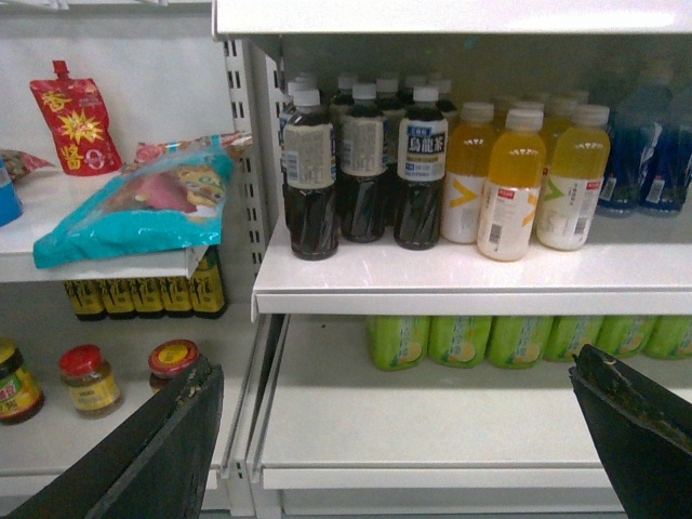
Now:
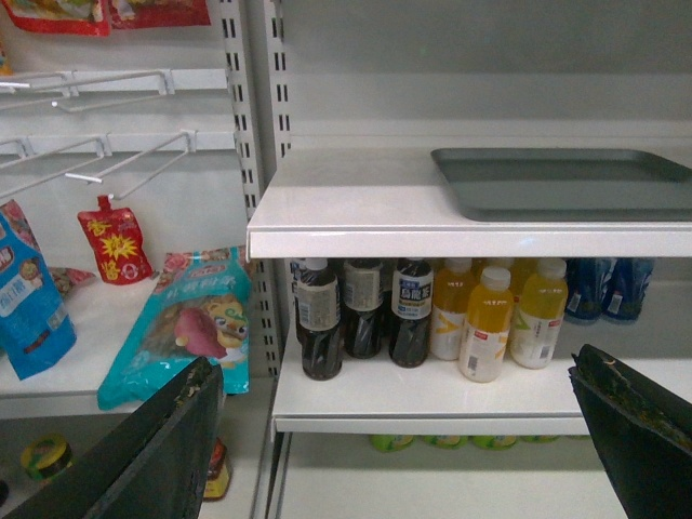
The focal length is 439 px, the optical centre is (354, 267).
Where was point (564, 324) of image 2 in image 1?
[596, 217]
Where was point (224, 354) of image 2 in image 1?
[194, 210]
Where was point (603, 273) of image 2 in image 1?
[644, 148]
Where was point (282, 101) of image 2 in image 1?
out of view
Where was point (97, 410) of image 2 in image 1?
[35, 272]
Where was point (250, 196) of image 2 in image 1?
[233, 73]
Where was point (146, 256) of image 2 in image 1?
[114, 144]
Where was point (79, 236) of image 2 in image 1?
[36, 122]
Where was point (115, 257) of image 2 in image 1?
[76, 141]
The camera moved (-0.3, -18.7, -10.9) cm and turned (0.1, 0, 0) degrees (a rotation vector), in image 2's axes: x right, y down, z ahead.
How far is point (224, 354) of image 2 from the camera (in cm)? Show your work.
Match in image 1: (194, 210)
Lens distortion: small
Without the rotation = (194, 210) rotated by (-0.1, 0, 0) degrees = (194, 211)
Parallax in y = 211 - 354 = -143 px
Pixels from centre = 211 - 267 = -56 px
Depth = (focal length * move down - pixels from centre * move ahead) / parallax = (439 * (-18.7) - (-56) * (-10.9)) / (-143) = (-8209.3 - 610.4) / (-143) = -8819.7 / (-143) = 61.7 cm
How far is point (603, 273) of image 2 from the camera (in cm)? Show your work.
Match in image 1: (644, 148)
Lens distortion: small
Without the rotation = (644, 148) rotated by (-0.1, 0, 0) degrees = (644, 149)
Parallax in y = 149 - 273 = -124 px
Pixels from centre = 149 - 267 = -118 px
Depth = (focal length * move down - pixels from centre * move ahead) / parallax = (439 * (-18.7) - (-118) * (-10.9)) / (-124) = (-8209.3 - 1286.2) / (-124) = -9495.5 / (-124) = 76.6 cm
